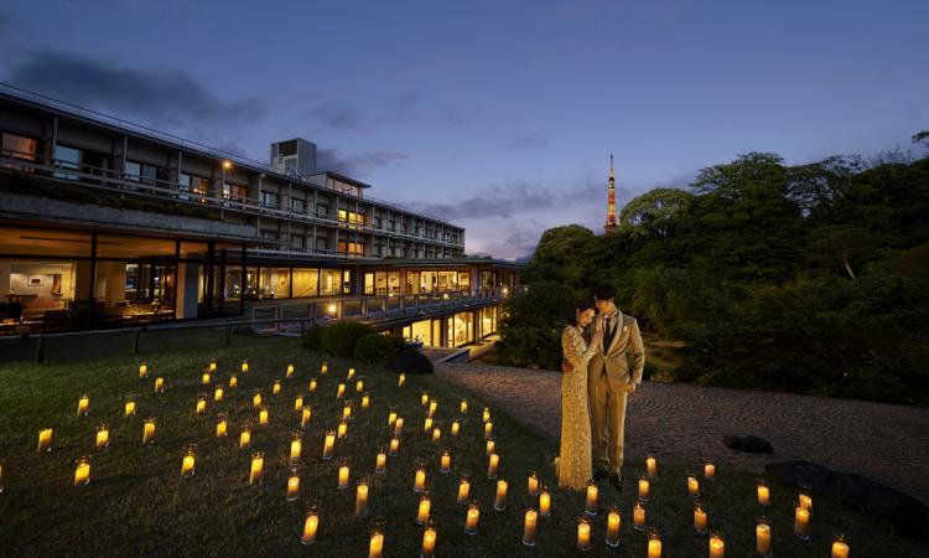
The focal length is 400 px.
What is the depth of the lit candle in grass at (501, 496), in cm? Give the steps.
Opposite edges: (502, 479), (499, 511)
Actual size: about 34.8 cm
Apparent size = sqrt((502 - 499)^2 + (511 - 479)^2) = 32 px
Distance from the camera = focal length * actual size / apparent size = 400 * 34.8 / 32 = 435.0 cm
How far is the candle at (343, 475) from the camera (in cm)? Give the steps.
Opposite edges: (345, 461), (342, 489)
Actual size: about 31.4 cm
Apparent size = sqrt((345 - 342)^2 + (489 - 461)^2) = 28 px
Distance from the camera = focal length * actual size / apparent size = 400 * 31.4 / 28 = 448.6 cm
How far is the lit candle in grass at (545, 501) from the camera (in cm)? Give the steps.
Opposite edges: (545, 486), (544, 517)
Actual size: about 32.7 cm
Apparent size = sqrt((545 - 544)^2 + (517 - 486)^2) = 31 px
Distance from the camera = focal length * actual size / apparent size = 400 * 32.7 / 31 = 421.9 cm
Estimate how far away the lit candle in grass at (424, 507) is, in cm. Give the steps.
Opposite edges: (426, 493), (422, 525)
Actual size: about 31.6 cm
Apparent size = sqrt((426 - 422)^2 + (525 - 493)^2) = 32 px
Distance from the camera = focal length * actual size / apparent size = 400 * 31.6 / 32 = 395.0 cm
